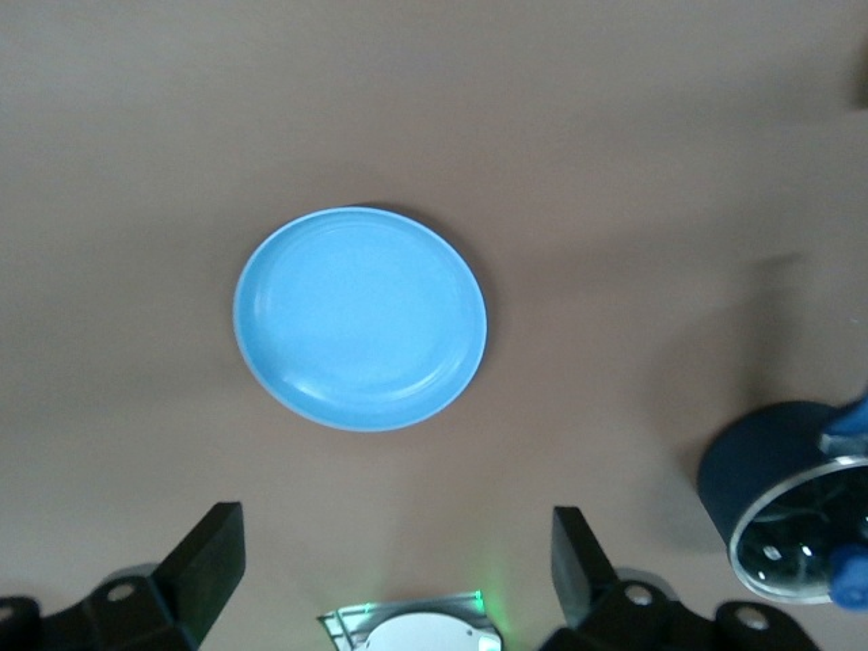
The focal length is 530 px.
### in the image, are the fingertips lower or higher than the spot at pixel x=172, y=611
higher

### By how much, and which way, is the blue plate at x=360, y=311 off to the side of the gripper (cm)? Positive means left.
+4.9

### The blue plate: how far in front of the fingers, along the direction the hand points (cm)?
26.5

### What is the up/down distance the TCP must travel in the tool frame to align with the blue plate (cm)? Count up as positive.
+4.3

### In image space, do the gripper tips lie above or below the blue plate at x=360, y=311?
below

